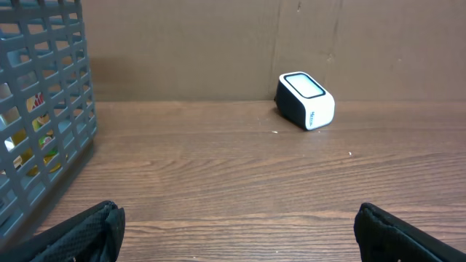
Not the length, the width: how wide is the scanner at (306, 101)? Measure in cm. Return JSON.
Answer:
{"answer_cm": 14.4}
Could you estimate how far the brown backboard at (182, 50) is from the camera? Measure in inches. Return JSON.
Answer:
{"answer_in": 22.2}
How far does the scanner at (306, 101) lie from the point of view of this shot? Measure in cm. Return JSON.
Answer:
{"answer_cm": 47.7}
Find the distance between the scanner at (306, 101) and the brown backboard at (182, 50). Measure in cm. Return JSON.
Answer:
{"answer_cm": 31.2}
